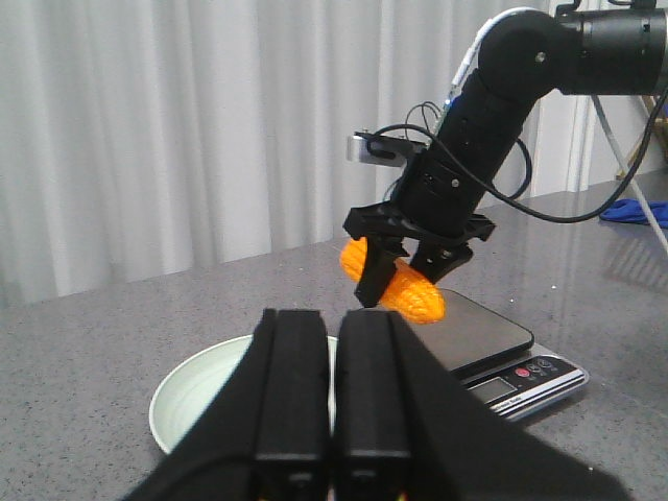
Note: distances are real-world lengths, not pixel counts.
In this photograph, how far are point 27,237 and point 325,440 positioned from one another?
2.432 ft

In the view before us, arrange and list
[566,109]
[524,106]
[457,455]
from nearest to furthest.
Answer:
1. [457,455]
2. [524,106]
3. [566,109]

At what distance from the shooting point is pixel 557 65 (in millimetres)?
346

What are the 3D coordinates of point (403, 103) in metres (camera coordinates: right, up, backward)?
(0.127, 0.229, -0.952)

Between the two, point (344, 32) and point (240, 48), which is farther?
point (344, 32)

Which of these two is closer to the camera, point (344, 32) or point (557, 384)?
point (557, 384)

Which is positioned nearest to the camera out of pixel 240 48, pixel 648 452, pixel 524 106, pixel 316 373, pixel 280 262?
pixel 316 373

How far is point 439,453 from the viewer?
0.218ft

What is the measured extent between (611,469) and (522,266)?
420mm

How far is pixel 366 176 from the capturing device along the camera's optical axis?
0.949 metres

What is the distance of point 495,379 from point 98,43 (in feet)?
2.054

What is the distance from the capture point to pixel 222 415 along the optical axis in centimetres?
7.8

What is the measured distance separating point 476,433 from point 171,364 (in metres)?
0.511

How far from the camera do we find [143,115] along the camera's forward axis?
72.1cm

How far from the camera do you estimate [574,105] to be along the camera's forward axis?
119.4cm

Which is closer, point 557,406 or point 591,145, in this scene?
point 557,406

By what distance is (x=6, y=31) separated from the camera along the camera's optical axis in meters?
0.618

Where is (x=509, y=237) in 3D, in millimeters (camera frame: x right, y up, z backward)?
(312, -18, -917)

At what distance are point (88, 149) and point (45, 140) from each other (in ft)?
0.191

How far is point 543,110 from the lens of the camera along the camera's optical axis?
116.5 centimetres

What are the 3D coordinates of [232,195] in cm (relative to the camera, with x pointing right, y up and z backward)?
(-16.4, 5.0, -81.7)

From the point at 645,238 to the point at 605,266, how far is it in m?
0.179

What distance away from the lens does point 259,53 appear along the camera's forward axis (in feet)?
2.556
